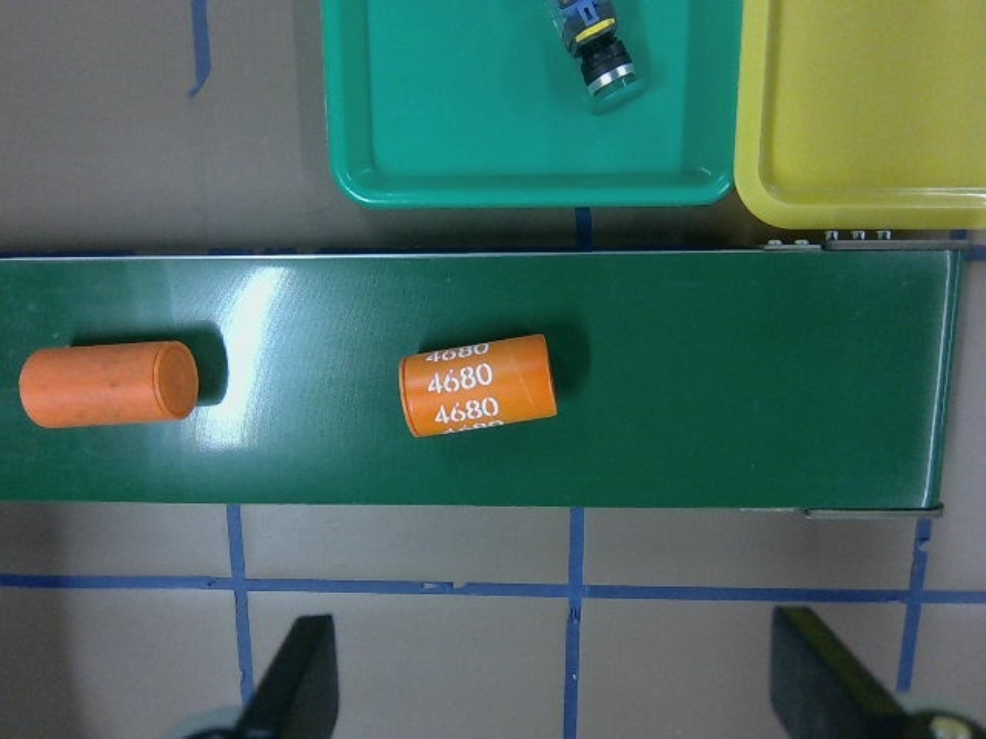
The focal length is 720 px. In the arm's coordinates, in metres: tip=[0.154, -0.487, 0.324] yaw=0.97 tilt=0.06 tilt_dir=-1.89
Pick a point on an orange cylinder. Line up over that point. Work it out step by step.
Orange cylinder: pixel (495, 384)
Going straight down, the gripper lands at: (542, 421)
Error right in the picture ≈ -0.024 m
Error up in the picture ≈ 0.023 m
Picture right, in the arm's axes = (cos(yaw), sin(yaw)) = (cos(0.97), sin(0.97)) = (0.565, 0.825)
Picture up, in the arm's axes = (-sin(yaw), cos(yaw)) = (-0.825, 0.565)
Move = error right × picture right + error up × picture up = -0.024 × (0.565, 0.825) + 0.023 × (-0.825, 0.565) = (-0.033, -0.007) m
Goal = tip + move = (0.154, -0.487) + (-0.033, -0.007) = (0.121, -0.494) m
Distance to move = √((-0.033)² + (-0.007)²) = 0.034 m
Lined up before moving (within 0.02 m)? 0.034 ≥ 0.02, so no
